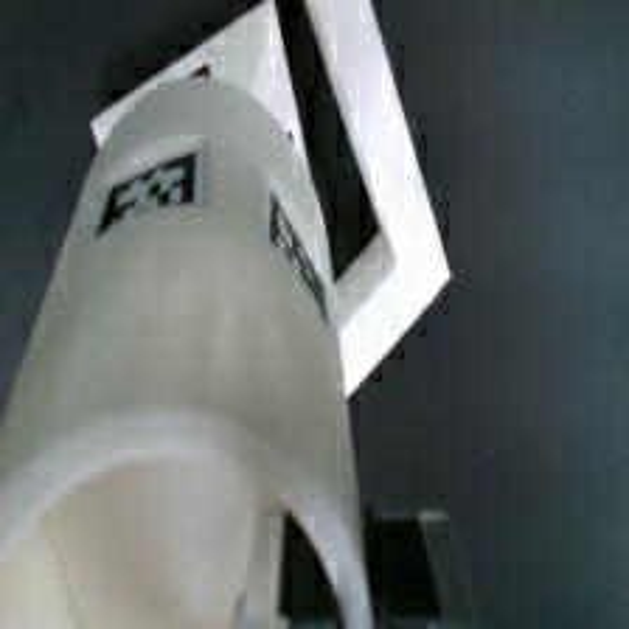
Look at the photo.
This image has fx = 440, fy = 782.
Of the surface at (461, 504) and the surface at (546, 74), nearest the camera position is the surface at (546, 74).
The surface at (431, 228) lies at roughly 20.5 cm from the camera.
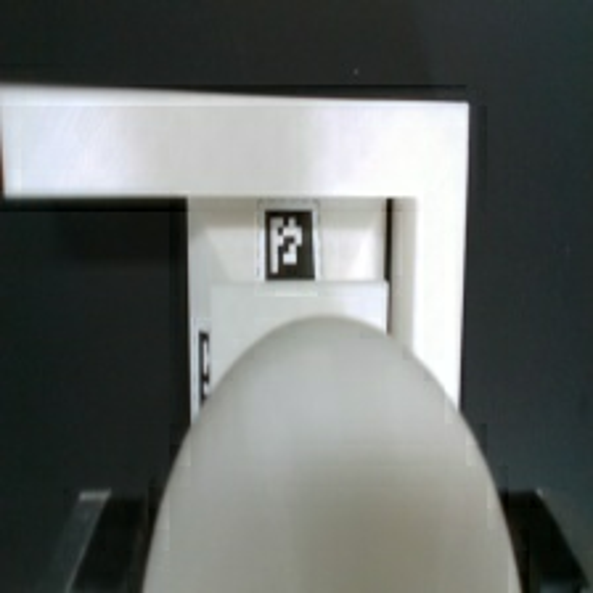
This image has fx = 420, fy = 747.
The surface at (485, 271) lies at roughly 20.2 cm from the camera.
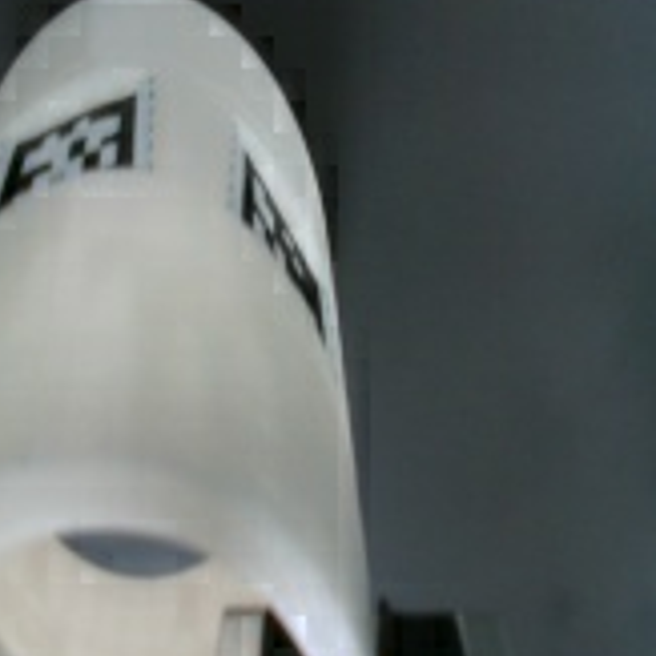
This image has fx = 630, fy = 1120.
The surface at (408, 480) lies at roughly 19.9 cm from the camera.
